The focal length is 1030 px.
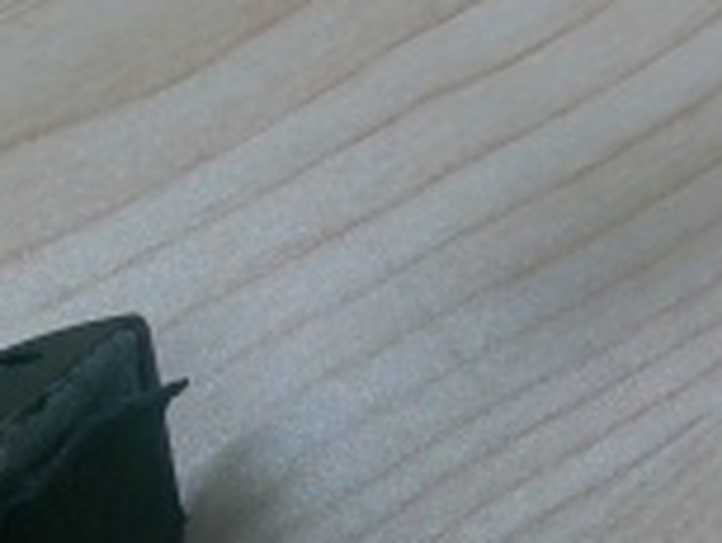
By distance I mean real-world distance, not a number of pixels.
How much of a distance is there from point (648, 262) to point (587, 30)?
3.3 centimetres

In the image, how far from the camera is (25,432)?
7.5 centimetres

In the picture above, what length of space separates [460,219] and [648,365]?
0.028 m

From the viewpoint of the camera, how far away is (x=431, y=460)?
0.111 meters

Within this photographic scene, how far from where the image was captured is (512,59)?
13.0 cm

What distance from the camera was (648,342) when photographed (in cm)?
11.2

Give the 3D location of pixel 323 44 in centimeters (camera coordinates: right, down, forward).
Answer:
(-0.4, -2.8, 13.5)

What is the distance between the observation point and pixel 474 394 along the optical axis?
114mm

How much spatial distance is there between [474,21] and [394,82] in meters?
0.013

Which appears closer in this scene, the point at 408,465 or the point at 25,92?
the point at 408,465

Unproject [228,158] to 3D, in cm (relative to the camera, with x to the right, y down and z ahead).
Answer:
(-1.5, -1.3, 13.1)

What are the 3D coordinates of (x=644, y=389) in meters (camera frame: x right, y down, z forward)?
(0.031, 0.013, 0.110)

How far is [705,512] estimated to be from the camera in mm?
103

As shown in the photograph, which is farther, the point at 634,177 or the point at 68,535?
the point at 634,177

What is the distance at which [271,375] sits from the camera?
0.391 feet

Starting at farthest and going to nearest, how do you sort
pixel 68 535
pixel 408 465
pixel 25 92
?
pixel 25 92 → pixel 408 465 → pixel 68 535

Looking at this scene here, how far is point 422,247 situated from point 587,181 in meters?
0.021

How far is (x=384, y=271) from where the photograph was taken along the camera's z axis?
0.122 metres

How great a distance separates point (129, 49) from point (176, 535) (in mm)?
64

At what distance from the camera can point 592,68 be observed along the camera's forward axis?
12.8 centimetres

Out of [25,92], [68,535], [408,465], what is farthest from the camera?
[25,92]

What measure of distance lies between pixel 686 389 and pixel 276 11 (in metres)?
0.071

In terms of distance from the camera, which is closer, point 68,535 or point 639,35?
point 68,535
